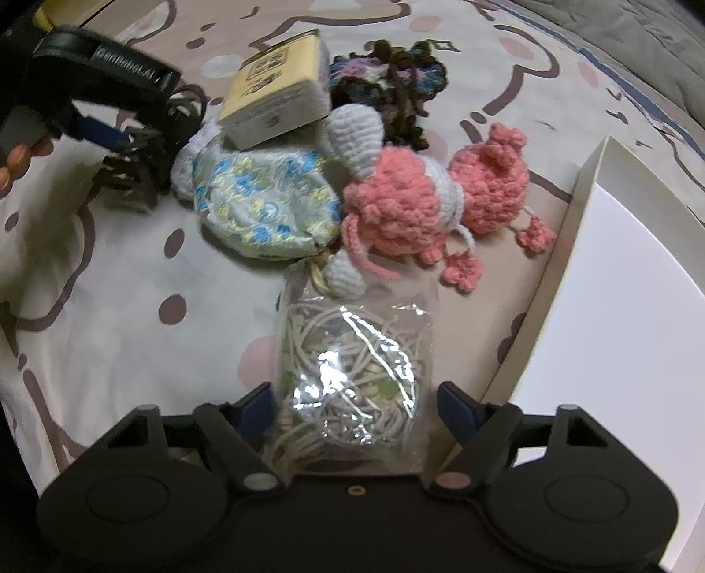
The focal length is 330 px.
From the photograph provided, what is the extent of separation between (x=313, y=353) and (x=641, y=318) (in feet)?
0.787

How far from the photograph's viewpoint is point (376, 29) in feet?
0.828

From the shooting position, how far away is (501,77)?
23.8 cm

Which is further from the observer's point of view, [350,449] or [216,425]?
[350,449]

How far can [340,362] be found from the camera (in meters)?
0.138

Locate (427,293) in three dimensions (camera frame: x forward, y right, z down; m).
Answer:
(0.183, 0.038, -0.008)

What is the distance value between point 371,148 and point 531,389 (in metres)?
0.158

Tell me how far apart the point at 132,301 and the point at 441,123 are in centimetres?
25.5

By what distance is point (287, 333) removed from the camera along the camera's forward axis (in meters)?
0.148

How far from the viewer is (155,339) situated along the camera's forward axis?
0.172 metres

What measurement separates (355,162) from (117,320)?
0.589 feet

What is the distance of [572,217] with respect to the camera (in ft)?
0.585

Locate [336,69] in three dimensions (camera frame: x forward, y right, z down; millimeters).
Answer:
(153, -14, -137)

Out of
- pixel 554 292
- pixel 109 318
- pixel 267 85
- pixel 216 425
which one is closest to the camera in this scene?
pixel 216 425

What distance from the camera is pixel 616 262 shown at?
0.194 meters

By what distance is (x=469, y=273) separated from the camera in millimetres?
176

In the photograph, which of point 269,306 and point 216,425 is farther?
point 269,306

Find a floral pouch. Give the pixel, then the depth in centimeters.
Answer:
[264,206], 15.8 centimeters

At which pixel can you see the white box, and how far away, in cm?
(617,308), 18.5 cm

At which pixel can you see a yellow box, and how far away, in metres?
(281, 98), 0.124 metres
